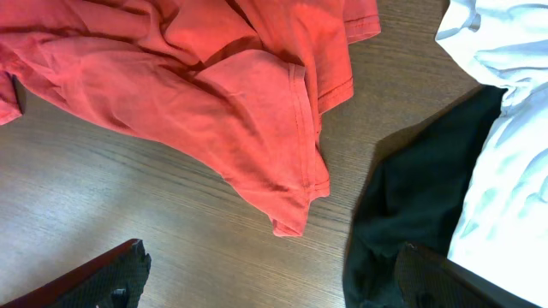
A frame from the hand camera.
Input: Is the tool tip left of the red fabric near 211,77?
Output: nope
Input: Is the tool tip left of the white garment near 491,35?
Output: yep
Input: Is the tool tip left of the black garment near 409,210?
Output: yep
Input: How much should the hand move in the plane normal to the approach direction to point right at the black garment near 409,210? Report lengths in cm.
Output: 12.3 centimetres right and 7.8 centimetres down
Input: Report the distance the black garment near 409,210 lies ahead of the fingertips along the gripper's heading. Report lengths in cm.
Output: about 13.3 centimetres
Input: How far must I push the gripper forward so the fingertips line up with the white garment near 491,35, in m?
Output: about 0.168 metres
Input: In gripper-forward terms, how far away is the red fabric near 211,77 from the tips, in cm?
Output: about 20.7 centimetres
